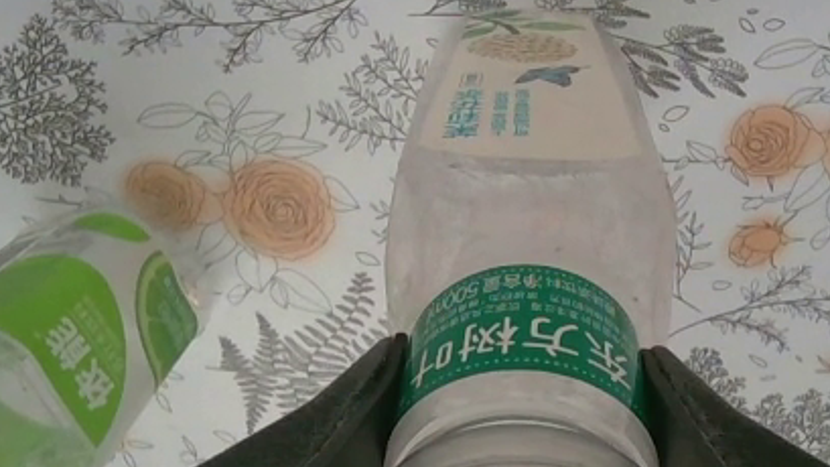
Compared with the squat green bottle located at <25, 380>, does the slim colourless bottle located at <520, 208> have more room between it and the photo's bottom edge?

yes

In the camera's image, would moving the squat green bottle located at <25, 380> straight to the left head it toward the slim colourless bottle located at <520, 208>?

no

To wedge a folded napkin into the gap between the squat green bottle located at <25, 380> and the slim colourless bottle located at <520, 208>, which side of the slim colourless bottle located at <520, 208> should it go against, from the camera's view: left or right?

left

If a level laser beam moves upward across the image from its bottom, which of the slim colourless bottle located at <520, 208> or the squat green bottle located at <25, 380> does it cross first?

the squat green bottle

